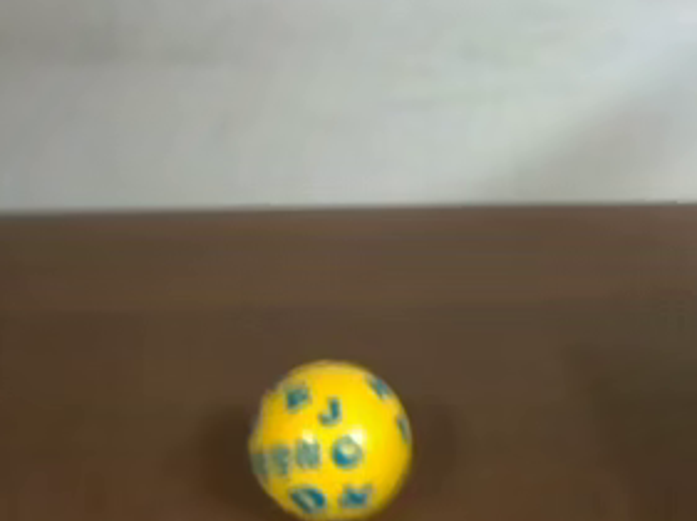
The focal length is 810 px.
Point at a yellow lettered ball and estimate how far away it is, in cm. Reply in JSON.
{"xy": [328, 440], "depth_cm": 30.3}
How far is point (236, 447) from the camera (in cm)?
37.9
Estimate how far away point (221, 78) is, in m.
0.580
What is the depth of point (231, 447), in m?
0.379
